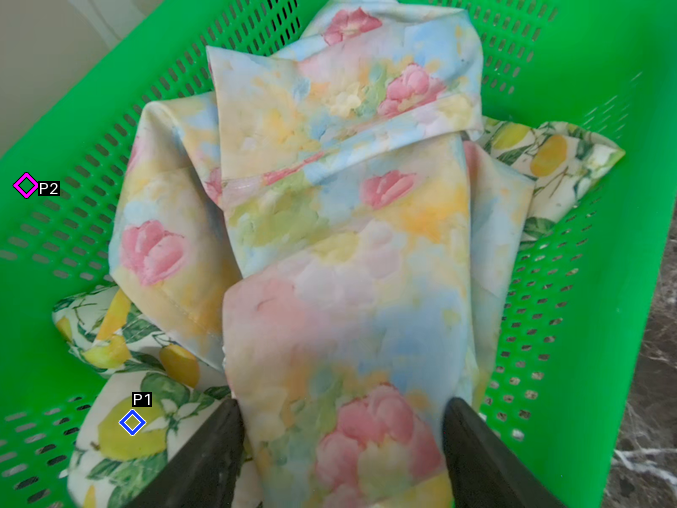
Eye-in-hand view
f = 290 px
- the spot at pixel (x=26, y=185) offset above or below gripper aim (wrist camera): 5.4 centimeters up.
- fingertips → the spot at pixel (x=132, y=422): 8.3 centimeters.
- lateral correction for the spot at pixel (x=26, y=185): Left.
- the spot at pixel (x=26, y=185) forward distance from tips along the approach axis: 7.6 centimeters.
